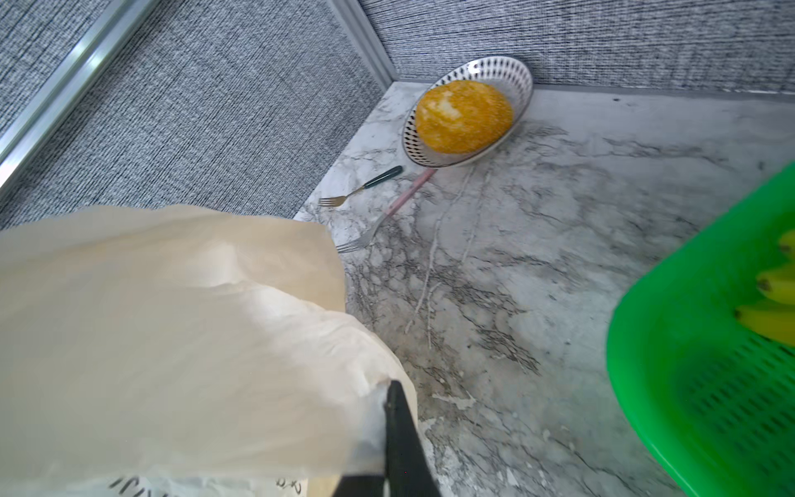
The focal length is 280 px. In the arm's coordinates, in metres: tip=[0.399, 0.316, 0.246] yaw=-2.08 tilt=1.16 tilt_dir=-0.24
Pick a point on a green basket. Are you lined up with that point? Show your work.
Green basket: at (702, 378)
Where the gripper would land if lowered straight down: (520, 435)
Offset right in the picture ≈ 0.137 m
Offset up in the picture ≈ 0.031 m
Picture right, in the arm's axes = (cos(yaw), sin(yaw)) = (cos(-2.08), sin(-2.08)) = (-0.487, -0.873)
Picture up, in the arm's axes = (-sin(yaw), cos(yaw)) = (0.873, -0.487)
Move = offset right * picture right + offset up * picture up = 0.137 * (-0.487, -0.873) + 0.031 * (0.873, -0.487) = (-0.040, -0.135) m
Goal = tip + move = (0.399, 0.316) + (-0.040, -0.135) = (0.359, 0.181) m
Distance to move = sqrt((-0.040)^2 + (-0.135)^2) = 0.141 m
Lined up (within 0.02 m)? 0.141 >= 0.02, so no
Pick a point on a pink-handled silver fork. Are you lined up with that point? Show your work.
Pink-handled silver fork: at (357, 244)
Where the gripper would land if lowered straight down: (520, 435)
Offset right in the picture ≈ -0.207 m
Offset up in the picture ≈ 0.270 m
Picture right, in the arm's axes = (cos(yaw), sin(yaw)) = (cos(-2.08), sin(-2.08)) = (-0.487, -0.873)
Picture up, in the arm's axes = (-sin(yaw), cos(yaw)) = (0.873, -0.487)
Move = offset right * picture right + offset up * picture up = -0.207 * (-0.487, -0.873) + 0.270 * (0.873, -0.487) = (0.337, 0.049) m
Goal = tip + move = (0.399, 0.316) + (0.337, 0.049) = (0.736, 0.365) m
Distance to move = sqrt(0.337^2 + 0.049^2) = 0.341 m
Lined up (within 0.02 m)? 0.341 >= 0.02, so no
